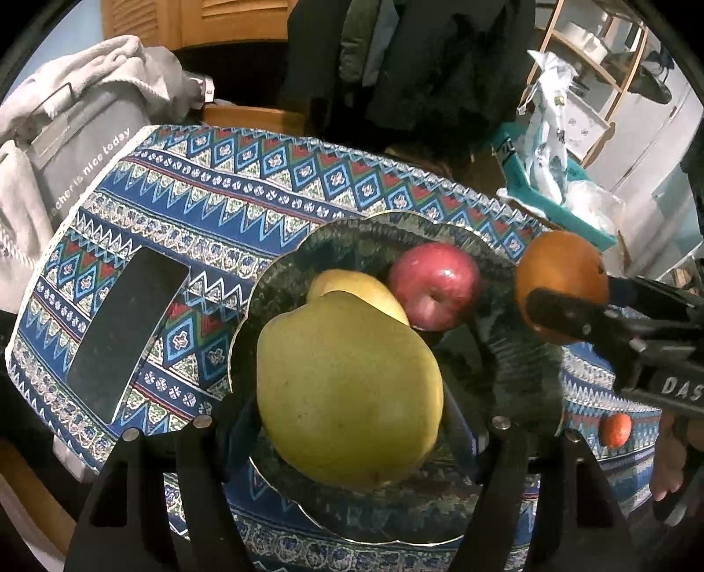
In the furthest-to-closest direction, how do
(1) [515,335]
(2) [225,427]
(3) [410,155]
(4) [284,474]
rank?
(3) [410,155] > (1) [515,335] > (4) [284,474] > (2) [225,427]

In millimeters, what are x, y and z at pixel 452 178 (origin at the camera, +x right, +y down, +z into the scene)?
(274, -315, 636)

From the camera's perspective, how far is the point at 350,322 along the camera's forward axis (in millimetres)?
84

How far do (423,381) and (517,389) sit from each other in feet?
0.528

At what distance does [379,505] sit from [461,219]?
0.287 metres

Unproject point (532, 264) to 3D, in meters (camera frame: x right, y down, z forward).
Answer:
(0.096, -0.017, 0.118)

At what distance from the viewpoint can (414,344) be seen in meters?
0.087

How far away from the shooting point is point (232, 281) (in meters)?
0.223

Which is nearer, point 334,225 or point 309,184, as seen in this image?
point 334,225

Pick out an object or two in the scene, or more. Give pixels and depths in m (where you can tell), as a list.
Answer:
- pear (347, 392): 0.072 m
- yellow fruit (352, 287)
- apple (432, 284): 0.181 m
- plate (281, 280): 0.185 m
- whole phone (126, 335): 0.170 m

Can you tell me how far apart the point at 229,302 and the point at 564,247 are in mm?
244

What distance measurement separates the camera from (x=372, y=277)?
0.182 metres

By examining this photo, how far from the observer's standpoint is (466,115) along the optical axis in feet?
1.438

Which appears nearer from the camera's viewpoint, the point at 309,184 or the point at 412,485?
the point at 412,485

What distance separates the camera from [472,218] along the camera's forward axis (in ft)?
0.915

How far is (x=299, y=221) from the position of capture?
0.255 meters

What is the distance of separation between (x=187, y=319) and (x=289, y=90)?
484 mm

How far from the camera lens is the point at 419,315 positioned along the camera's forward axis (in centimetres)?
19.5
